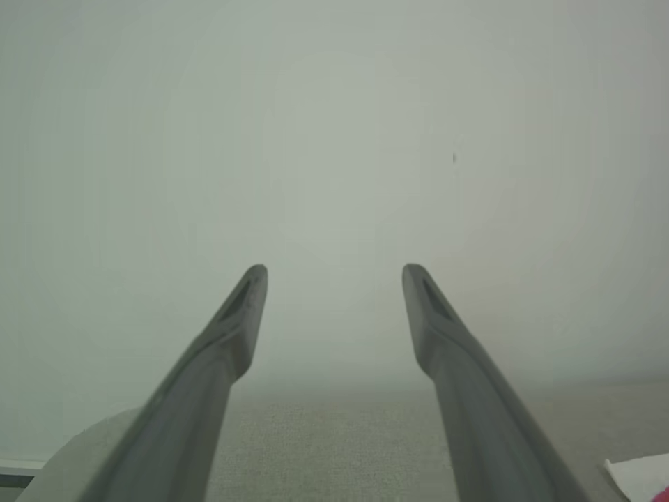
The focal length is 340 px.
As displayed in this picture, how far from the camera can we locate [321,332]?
0.490m

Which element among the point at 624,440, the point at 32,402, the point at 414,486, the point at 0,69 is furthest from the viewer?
the point at 32,402

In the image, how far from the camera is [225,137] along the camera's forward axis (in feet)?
1.359

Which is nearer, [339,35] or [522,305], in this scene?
[339,35]

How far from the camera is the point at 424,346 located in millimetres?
85

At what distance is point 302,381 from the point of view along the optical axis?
20.11 inches

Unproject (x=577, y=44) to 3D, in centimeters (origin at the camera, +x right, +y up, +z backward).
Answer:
(28.7, 24.4, -39.4)

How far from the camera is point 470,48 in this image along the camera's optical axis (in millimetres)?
394

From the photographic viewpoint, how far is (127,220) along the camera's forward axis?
1.436 feet

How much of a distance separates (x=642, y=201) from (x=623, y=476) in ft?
1.183

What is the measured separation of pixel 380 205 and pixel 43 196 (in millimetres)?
440

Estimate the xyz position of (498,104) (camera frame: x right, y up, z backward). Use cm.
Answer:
(20.0, 17.7, -41.2)

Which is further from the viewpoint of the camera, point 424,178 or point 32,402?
point 32,402

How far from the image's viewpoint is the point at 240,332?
0.080 m

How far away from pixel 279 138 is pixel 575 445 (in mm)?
458

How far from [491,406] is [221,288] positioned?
44.7 cm

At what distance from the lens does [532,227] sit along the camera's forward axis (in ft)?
1.492
